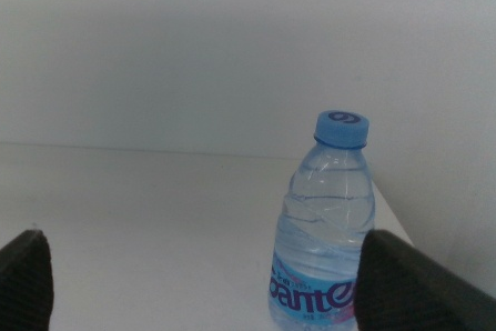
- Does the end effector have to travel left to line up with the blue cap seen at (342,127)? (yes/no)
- no
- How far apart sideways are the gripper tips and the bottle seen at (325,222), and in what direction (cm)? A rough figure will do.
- right by 9 centimetres
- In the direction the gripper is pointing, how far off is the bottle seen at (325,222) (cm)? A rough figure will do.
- around 19 centimetres
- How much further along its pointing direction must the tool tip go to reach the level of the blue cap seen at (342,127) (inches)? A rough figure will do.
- around 8 inches
